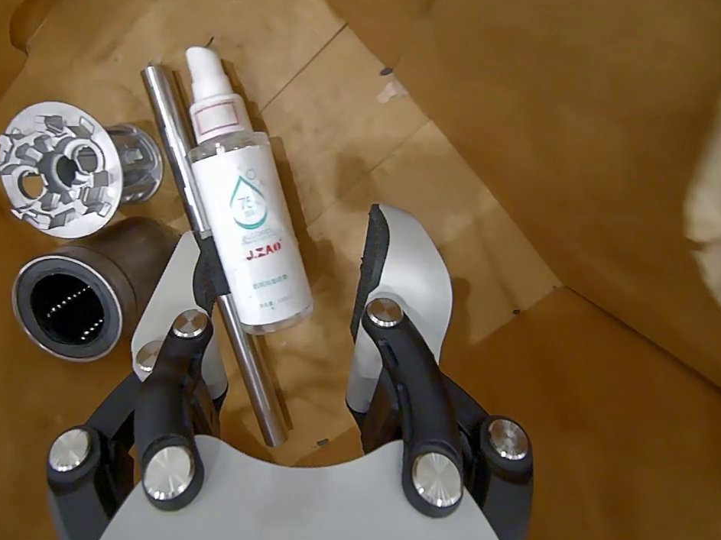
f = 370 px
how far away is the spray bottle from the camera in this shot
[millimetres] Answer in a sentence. The spray bottle sits about 164 millimetres away.
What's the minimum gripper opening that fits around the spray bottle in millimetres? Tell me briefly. About 36 millimetres.
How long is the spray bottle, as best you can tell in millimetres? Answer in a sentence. It comes to about 138 millimetres.
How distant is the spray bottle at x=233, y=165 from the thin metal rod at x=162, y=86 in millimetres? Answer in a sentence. The distance is about 67 millimetres.
